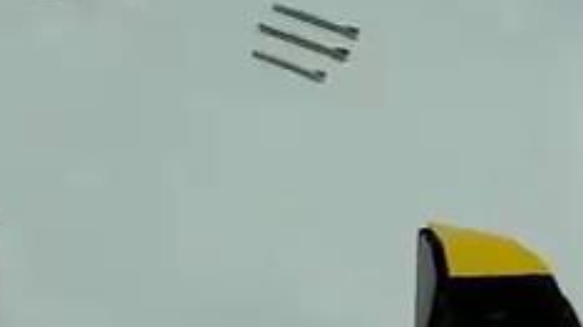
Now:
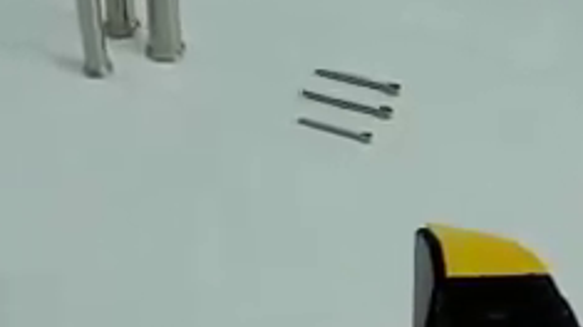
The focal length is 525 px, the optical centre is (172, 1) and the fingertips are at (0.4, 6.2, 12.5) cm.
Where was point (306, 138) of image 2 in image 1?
[261, 73]
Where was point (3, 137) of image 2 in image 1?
out of view
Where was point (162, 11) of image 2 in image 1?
out of view
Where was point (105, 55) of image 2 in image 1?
out of view
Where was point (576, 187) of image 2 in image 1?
[536, 156]
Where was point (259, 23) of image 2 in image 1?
out of view
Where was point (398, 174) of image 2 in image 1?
[355, 119]
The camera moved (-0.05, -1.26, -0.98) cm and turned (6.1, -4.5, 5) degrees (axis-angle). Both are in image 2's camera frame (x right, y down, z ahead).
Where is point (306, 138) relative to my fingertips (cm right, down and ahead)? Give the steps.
In image 1: (261, 73)
Lens distortion: too large to triangulate
Estimated depth: about 25.2 cm
Right of the camera: about 6.7 cm
Down from the camera: about 6.9 cm
Offset = (right, down, depth) - fingertips = (6.7, 6.9, 25.2) - (0.4, 6.2, 12.5) = (6.3, 0.7, 12.7) cm
Between the fingers? no
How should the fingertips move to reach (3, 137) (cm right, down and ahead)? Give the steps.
In image 1: out of view, so can't triangulate
Estimated depth: about 25.9 cm
Right of the camera: about -8.9 cm
Down from the camera: about 7.2 cm
Offset = (right, down, depth) - fingertips = (-8.9, 7.2, 25.9) - (0.4, 6.2, 12.5) = (-9.3, 1.0, 13.4) cm
Between the fingers? no
